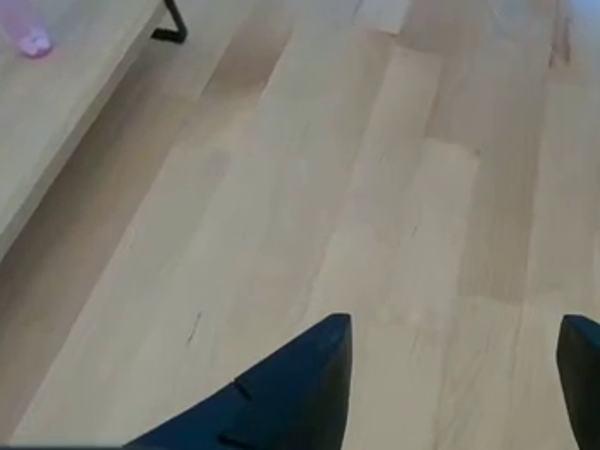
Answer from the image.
**Is the spot at pixel x=95, y=232 more distant from the camera than 30 inches?**
no

**Is the spot at pixel x=40, y=90 more distant from the camera than 20 inches?**
no

**Is the spot at pixel x=490, y=375 more distant from the camera than 8.4 inches?**
yes

**Is the spot at pixel x=239, y=88 more distant from the camera than 9 inches?**
yes

**Is the spot at pixel x=128, y=352 more distant from the camera than 30 inches?**
no

**Is the spot at pixel x=494, y=126 more distant from the camera than 10 inches?**
yes

**Distance of the spot at pixel x=444, y=358 from camera < 30 inches?**
yes

